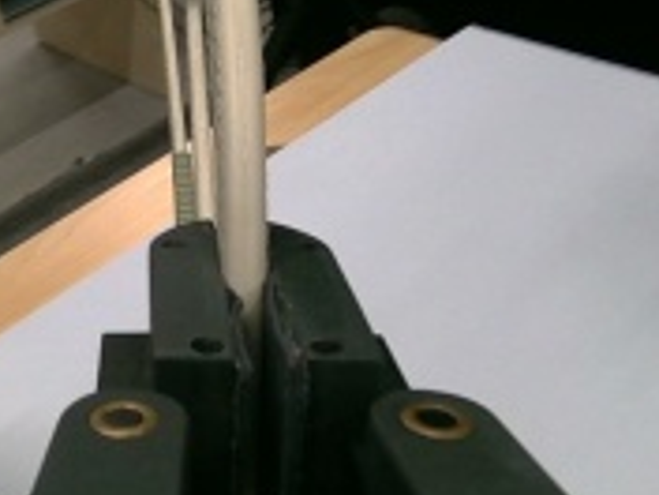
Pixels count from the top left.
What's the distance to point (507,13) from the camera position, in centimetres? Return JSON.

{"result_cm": 136.0}

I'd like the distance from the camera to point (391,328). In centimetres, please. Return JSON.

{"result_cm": 51.2}

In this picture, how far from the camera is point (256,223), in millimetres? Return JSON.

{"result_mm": 93}

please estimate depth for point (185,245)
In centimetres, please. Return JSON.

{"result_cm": 10.0}

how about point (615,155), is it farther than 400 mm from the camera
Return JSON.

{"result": true}

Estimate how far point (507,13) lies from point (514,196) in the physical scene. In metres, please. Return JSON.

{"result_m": 0.836}

